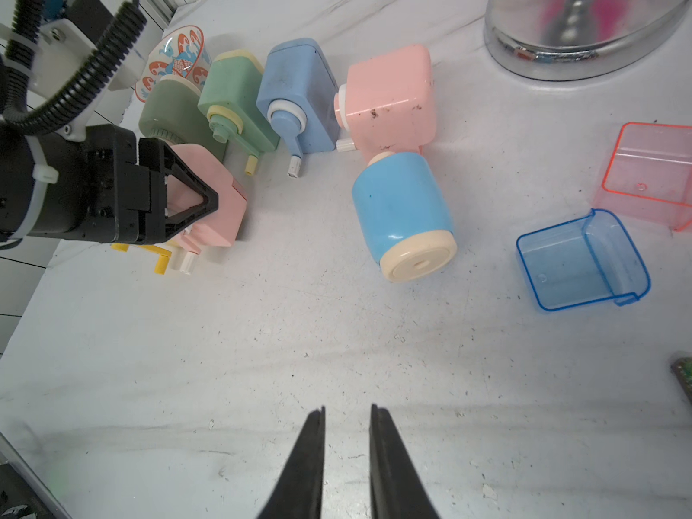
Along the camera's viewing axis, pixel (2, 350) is 44.5 centimetres out.
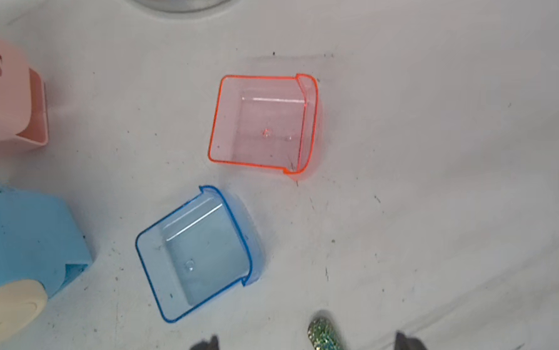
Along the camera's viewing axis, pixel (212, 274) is 26.3 centimetres out.
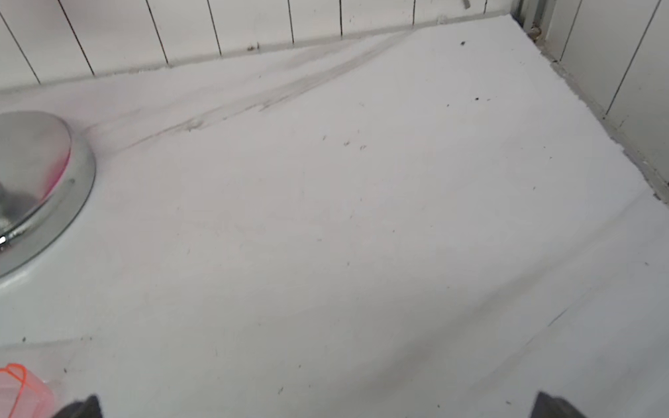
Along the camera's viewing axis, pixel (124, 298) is 26.4 centimetres out.
